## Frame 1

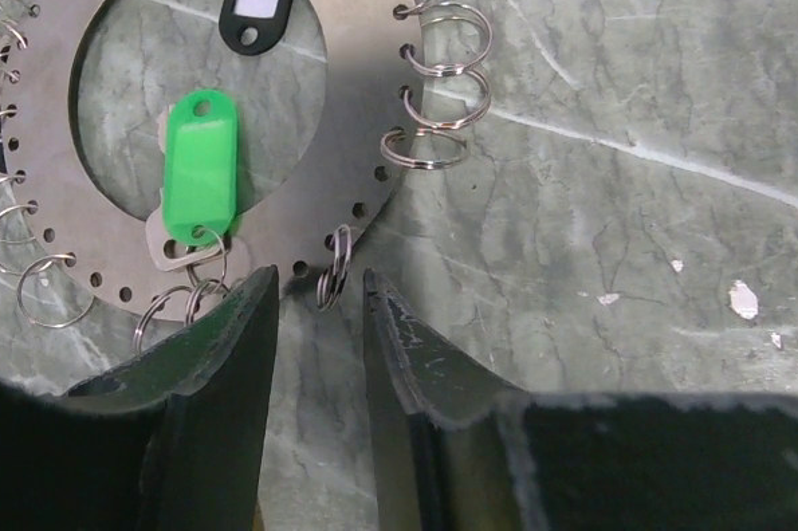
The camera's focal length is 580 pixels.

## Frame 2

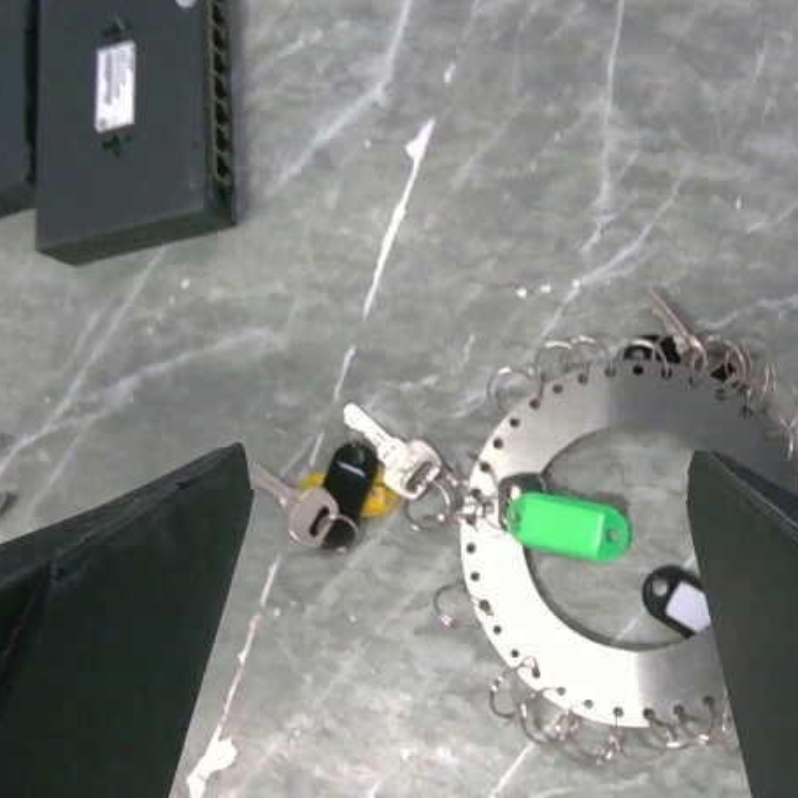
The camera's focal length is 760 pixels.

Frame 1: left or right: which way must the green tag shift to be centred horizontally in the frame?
right
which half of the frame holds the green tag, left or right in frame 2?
right
